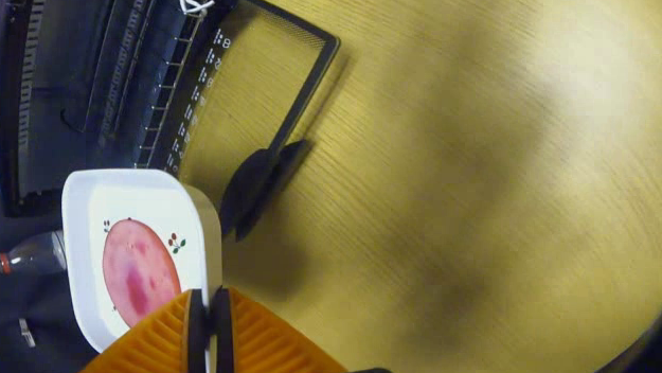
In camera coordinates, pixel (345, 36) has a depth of 22.8 centimeters.
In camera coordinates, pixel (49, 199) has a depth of 25.2 centimeters.
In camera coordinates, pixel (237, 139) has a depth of 29.9 centimeters.
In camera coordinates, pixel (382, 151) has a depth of 24.2 centimeters.
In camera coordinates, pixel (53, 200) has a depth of 25.6 centimeters.
